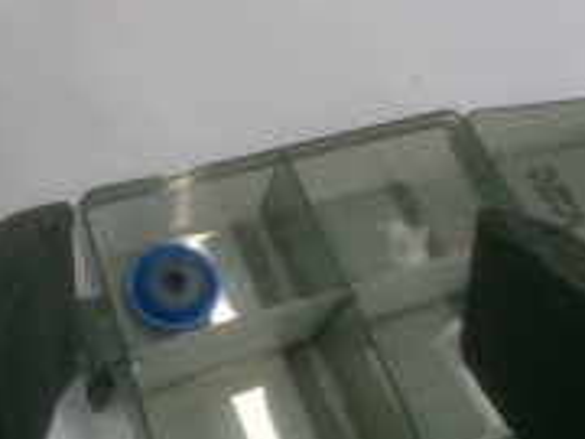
Prompt: How far does the point at x=576, y=216 lie from the point of view of this shot? Use a full sentence.
Response: The point at x=576, y=216 sits 0.277 meters from the camera.

Prompt: How far does the point at x=326, y=43 lie from the point of view of this shot? Use a full sentence.
Response: The point at x=326, y=43 sits 0.303 meters from the camera.

Prompt: How far does the point at x=248, y=265 lie from the point of view of this shot? Use a full sentence.
Response: The point at x=248, y=265 sits 0.241 meters from the camera.

Prompt: How far does the point at x=232, y=141 lie from the point of view of this shot? Use a full sentence.
Response: The point at x=232, y=141 sits 0.267 meters from the camera.

Prompt: How far does the point at x=576, y=310 lie from the point of view of this shot? Use a full sentence.
Response: The point at x=576, y=310 sits 0.081 meters from the camera.

Prompt: How far does the point at x=446, y=323 lie from the point of view of this shot? Use a full sentence.
Response: The point at x=446, y=323 sits 0.250 meters from the camera.

Prompt: What distance separates the point at x=326, y=43 from the point at x=446, y=323? Use a full sentence.
Response: The Euclidean distance from the point at x=326, y=43 to the point at x=446, y=323 measures 0.128 meters.

